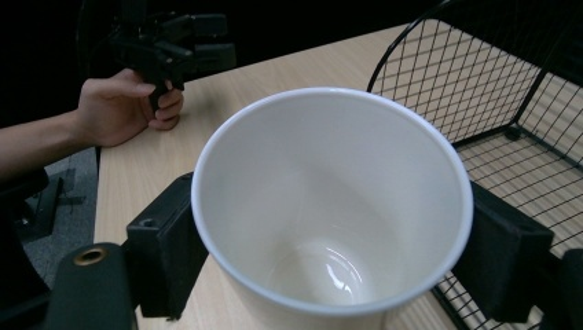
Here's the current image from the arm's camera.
Question: From where this photo was taken, how far away is point (513, 96)? Roughly is fine.
Answer: Around 15 inches

Question: Camera-to-point (481, 241) range? Roughly is fine.
Answer: Around 3 inches

Question: Would point (296, 228) be farther from the viewpoint than point (165, 180)?
Answer: No

Question: How far away from the viewer does point (222, 312) sit? Roughly is fine.
Answer: Around 9 inches

